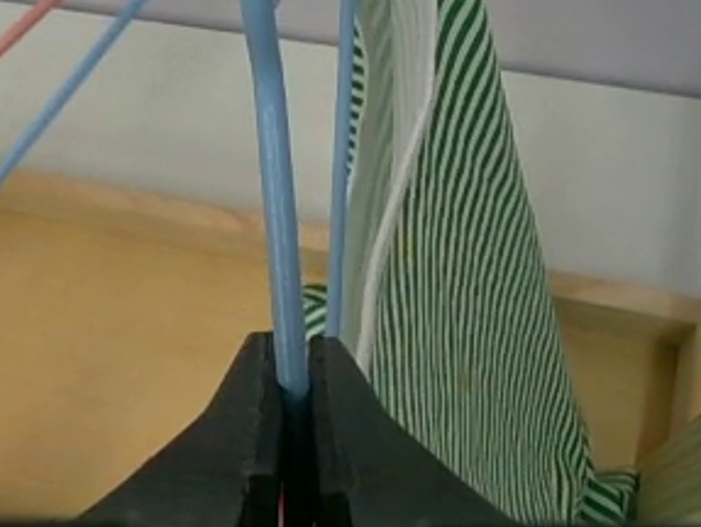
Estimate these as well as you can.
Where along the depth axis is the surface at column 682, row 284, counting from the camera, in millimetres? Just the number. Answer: 624
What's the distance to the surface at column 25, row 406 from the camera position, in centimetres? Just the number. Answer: 61.5
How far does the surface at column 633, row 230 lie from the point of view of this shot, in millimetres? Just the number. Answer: 639
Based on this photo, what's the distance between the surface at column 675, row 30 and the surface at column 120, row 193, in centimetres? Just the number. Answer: 37.3
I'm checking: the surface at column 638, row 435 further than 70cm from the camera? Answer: No.
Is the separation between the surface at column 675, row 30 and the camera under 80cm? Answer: Yes.
